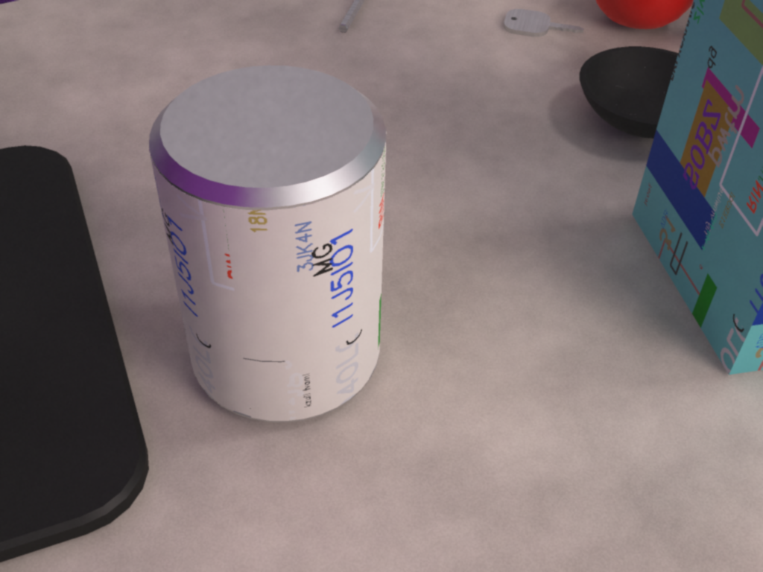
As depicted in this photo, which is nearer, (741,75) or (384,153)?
(384,153)

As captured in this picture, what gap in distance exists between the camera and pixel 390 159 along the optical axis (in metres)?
0.448

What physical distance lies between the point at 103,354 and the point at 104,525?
0.070m

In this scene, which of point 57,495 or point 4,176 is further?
point 4,176

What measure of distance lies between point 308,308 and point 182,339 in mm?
93

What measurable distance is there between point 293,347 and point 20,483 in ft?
0.335

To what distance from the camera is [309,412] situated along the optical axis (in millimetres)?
325

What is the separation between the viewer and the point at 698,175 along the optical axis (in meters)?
0.356

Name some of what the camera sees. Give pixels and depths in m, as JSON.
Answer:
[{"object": "key", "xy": [533, 23], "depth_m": 0.543}]

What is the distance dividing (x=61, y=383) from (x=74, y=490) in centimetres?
4.8

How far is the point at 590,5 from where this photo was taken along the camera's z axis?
0.567 metres

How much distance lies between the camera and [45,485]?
0.299m

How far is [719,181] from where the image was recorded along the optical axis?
13.45 inches

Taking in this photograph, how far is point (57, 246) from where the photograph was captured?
38.2 cm

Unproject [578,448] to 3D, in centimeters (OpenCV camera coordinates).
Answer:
(7.2, 5.9, 32.6)

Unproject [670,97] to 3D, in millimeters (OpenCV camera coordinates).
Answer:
(120, -78, 371)

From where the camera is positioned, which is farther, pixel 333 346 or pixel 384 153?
pixel 333 346

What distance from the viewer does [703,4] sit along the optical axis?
33.8 cm
